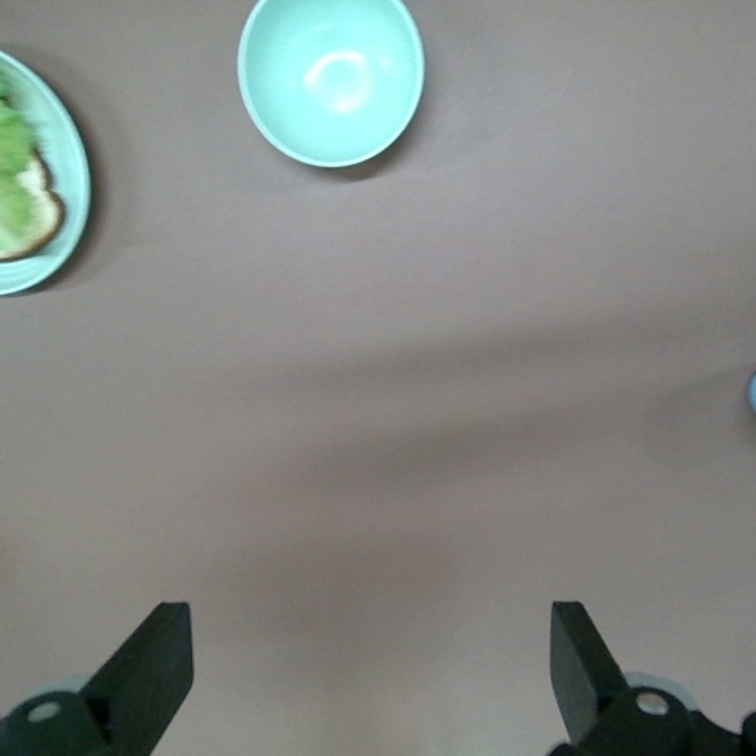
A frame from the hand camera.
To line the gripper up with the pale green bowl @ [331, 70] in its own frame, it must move eleven inches up.
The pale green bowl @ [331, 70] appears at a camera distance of nineteen inches.
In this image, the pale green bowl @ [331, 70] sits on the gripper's left.
